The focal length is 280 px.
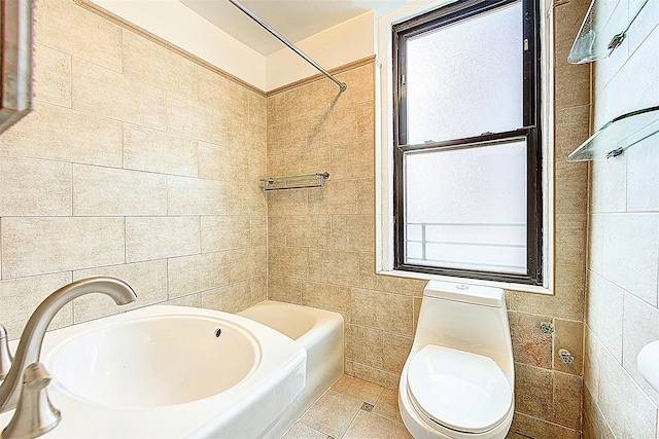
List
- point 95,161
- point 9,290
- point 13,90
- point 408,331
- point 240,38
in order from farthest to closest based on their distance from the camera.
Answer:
1. point 240,38
2. point 408,331
3. point 95,161
4. point 9,290
5. point 13,90

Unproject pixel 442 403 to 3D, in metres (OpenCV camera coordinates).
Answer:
(0.43, 0.70, 1.05)

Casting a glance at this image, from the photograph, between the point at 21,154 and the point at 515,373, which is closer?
the point at 21,154

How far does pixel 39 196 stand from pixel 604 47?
7.80 ft

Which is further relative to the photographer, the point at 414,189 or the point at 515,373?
the point at 414,189

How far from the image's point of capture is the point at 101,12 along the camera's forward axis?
1.39 metres

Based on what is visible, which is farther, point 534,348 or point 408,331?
point 408,331

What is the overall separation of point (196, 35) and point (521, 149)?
84.3 inches

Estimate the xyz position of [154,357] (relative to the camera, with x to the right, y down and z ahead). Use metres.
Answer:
(-0.71, 0.56, 1.13)

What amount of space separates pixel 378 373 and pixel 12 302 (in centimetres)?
192

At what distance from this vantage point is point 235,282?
6.82 feet

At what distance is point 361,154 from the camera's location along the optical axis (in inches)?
74.9

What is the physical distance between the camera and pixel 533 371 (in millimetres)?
1421

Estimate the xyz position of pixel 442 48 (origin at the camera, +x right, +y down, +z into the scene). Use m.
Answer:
(0.74, -1.12, 1.81)

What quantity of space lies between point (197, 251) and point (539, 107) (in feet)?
7.22

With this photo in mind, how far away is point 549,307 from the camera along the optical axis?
1382mm

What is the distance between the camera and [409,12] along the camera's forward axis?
1.81 m

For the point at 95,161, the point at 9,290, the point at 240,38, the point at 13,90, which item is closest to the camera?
the point at 13,90

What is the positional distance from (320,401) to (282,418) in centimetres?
32

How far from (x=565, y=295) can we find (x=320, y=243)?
4.70 feet

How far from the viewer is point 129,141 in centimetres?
149

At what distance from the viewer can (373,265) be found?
186 cm

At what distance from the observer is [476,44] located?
1.71m
